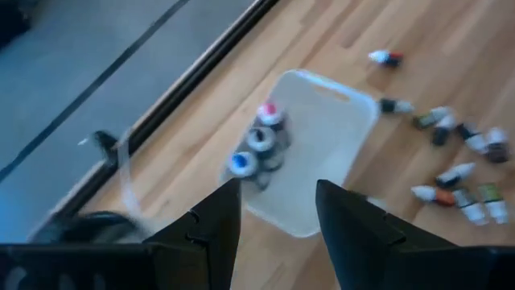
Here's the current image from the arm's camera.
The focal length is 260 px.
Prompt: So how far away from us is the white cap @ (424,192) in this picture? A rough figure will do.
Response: Looks like 342mm.

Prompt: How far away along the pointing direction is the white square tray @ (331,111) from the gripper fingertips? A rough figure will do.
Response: About 296mm along the axis.

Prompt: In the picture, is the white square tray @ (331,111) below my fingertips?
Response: No.

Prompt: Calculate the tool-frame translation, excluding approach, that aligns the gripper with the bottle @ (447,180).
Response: The gripper should go 236mm right and 101mm down.

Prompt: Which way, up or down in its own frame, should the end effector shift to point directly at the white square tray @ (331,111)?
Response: Shift down.

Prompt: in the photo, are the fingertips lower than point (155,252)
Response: No.

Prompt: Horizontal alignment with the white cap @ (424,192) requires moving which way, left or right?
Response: I'd say right.

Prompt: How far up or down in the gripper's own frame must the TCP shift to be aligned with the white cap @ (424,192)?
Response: Move 117mm down.

